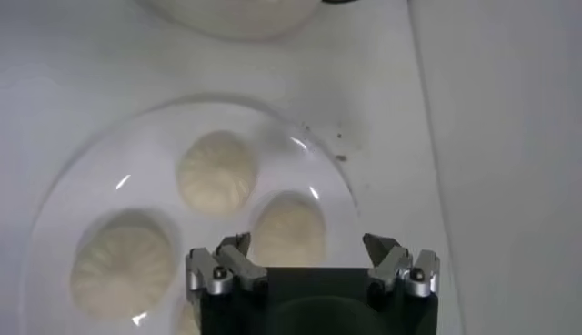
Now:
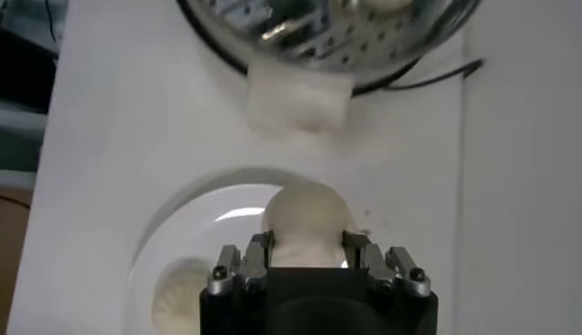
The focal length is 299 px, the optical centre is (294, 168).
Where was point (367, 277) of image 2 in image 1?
on the gripper
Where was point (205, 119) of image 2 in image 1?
[127, 31]
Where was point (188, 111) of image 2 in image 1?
[102, 21]
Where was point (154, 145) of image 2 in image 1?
[56, 64]
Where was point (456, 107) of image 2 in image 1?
[418, 15]
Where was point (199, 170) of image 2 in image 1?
[128, 94]
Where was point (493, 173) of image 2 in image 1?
[471, 70]
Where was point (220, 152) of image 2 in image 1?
[154, 70]
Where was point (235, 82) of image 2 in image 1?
out of view
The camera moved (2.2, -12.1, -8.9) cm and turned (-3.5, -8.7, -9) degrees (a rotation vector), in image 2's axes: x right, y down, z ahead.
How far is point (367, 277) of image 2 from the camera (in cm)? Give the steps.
Match in image 1: it moves with the camera, so can't triangulate
Depth ≈ 15.4 cm
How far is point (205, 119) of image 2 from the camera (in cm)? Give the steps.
Match in image 1: (127, 31)
Lens distortion: small
Corrected for the turn = (127, 31) rotated by (3.5, 8.7, 9) degrees = (201, -2)
Parallax in y = -2 - 119 = -121 px
Pixels from centre = -2 - 168 = -170 px
Depth = (focal length × move down - pixels from centre × move ahead) / parallax = (299 × (-12.1) - (-170) × (-8.9)) / (-121) = (-3617.9 - 1513) / (-121) = -5130.9 / (-121) = 42.4 cm
